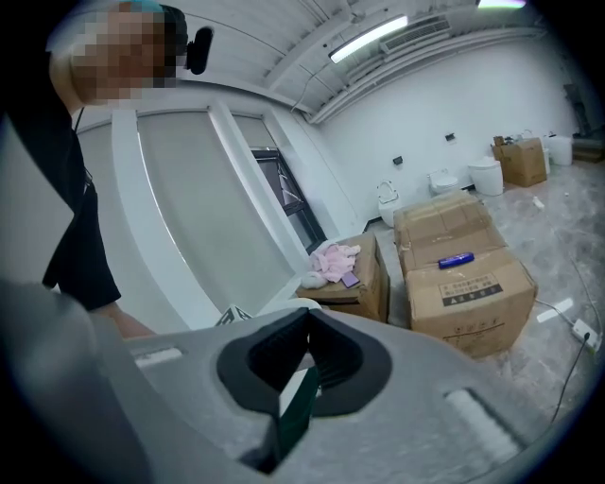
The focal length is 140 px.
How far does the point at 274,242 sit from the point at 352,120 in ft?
9.403

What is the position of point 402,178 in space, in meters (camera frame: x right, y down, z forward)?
(1.907, -1.144, 2.375)

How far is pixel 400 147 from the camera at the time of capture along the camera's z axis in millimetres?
2156

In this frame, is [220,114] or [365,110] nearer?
[220,114]

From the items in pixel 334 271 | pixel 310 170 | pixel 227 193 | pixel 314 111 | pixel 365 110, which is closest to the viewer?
pixel 334 271

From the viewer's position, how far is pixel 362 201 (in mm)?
2958

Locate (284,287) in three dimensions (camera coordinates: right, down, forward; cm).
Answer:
(-20.8, 51.2, 136.5)

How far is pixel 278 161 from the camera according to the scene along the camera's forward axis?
6.379 ft

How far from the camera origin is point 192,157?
3.233 feet

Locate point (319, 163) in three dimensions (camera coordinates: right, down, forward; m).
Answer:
(0.250, -1.228, 2.228)

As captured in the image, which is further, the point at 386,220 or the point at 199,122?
the point at 386,220

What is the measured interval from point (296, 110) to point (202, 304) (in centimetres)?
333.6

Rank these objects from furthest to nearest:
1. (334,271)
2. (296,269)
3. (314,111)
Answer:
(314,111) > (296,269) > (334,271)

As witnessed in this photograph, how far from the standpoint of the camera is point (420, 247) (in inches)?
26.25

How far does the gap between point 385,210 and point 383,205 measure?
0.560 feet

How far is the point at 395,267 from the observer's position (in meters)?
1.437

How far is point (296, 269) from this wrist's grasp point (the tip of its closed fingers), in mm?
1419

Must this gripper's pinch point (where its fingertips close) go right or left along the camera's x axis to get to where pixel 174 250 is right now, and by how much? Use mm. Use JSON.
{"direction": "left", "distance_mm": 775}

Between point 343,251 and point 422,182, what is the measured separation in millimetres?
2580

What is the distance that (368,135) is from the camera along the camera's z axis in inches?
92.26

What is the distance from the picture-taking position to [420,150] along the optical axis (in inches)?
78.13

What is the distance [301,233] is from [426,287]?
168.9 cm

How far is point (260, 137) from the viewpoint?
5.554 ft

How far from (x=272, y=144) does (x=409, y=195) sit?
8.800ft

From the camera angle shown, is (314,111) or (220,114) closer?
(220,114)

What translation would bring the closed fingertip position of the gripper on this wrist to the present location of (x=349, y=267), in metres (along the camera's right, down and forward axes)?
(0.285, 0.140, 0.757)

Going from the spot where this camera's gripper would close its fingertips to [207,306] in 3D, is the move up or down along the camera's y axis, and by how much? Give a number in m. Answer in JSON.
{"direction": "down", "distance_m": 0.384}
